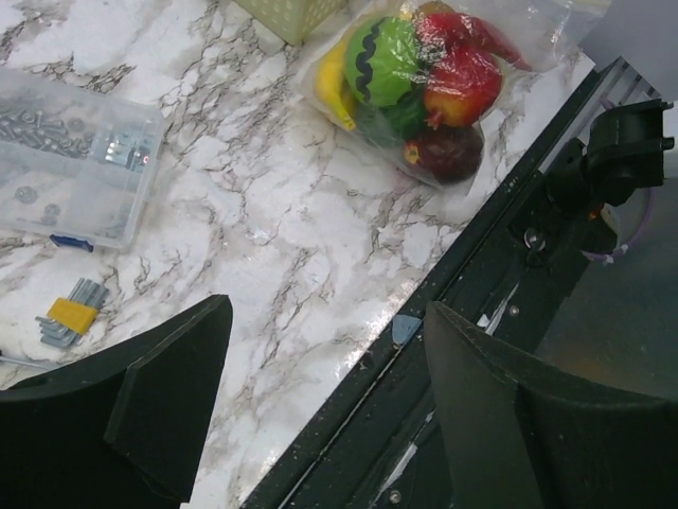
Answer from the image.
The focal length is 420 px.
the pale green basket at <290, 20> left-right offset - 4.9 centimetres to the left.
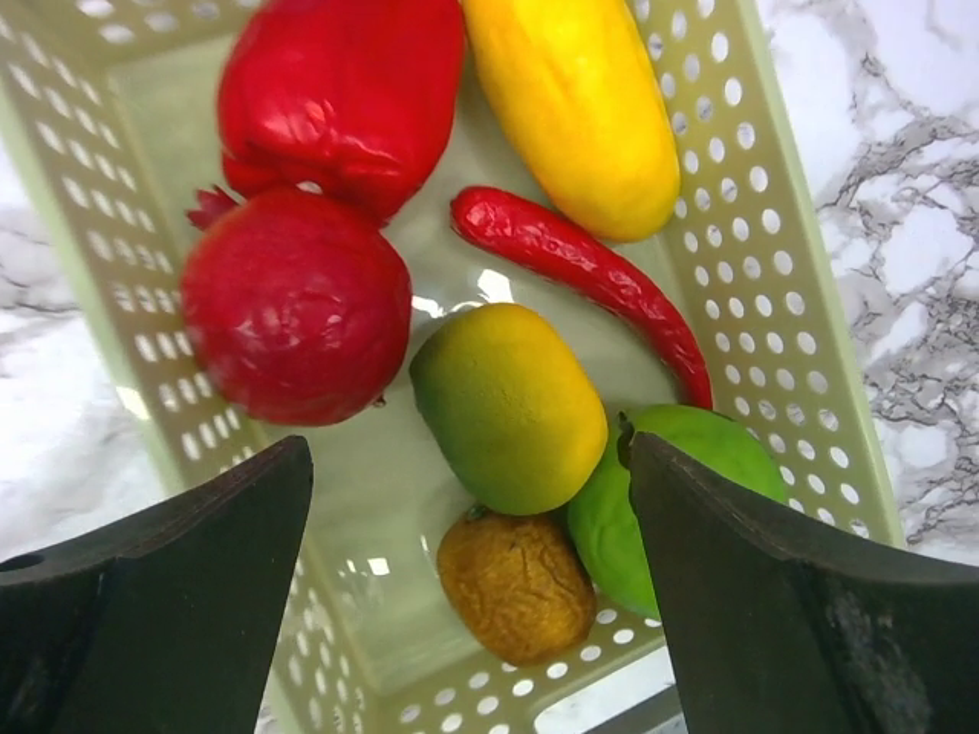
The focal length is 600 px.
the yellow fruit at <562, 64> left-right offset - 2.9 centimetres to the right.
